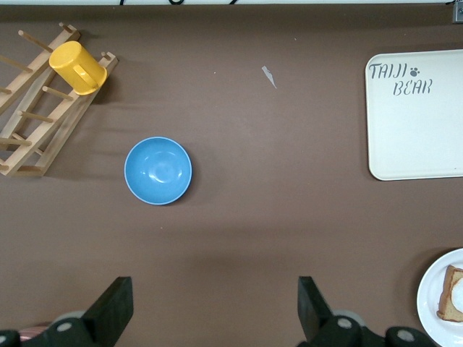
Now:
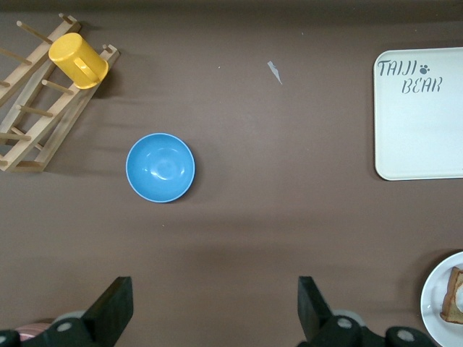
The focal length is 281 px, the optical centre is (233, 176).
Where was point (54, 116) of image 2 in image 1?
[54, 122]
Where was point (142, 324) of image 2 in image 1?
[141, 326]
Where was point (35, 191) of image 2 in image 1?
[35, 195]
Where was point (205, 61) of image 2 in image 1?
[201, 66]
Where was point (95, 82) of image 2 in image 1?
[94, 88]
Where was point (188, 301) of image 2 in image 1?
[186, 302]
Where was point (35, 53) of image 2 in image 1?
[36, 61]
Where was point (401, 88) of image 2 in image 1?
[393, 90]
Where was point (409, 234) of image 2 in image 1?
[404, 233]
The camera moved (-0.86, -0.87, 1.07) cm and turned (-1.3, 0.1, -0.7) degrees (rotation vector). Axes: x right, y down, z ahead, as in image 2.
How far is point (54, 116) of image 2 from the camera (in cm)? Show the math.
In image 1: (54, 122)
Lens distortion: small
Corrected for the turn = (54, 122) rotated by (1.3, -0.1, 0.7) degrees = (53, 113)
Parallax in y = 113 - 116 = -3 px, too small to triangulate
Estimated depth ≈ 52.7 cm
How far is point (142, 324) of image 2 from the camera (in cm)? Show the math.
In image 1: (141, 326)
Lens distortion: small
Corrected for the turn = (141, 326) rotated by (1.3, -0.1, 0.7) degrees = (140, 317)
Parallax in y = 317 - 324 = -7 px, too small to triangulate
Estimated depth ≈ 60.1 cm
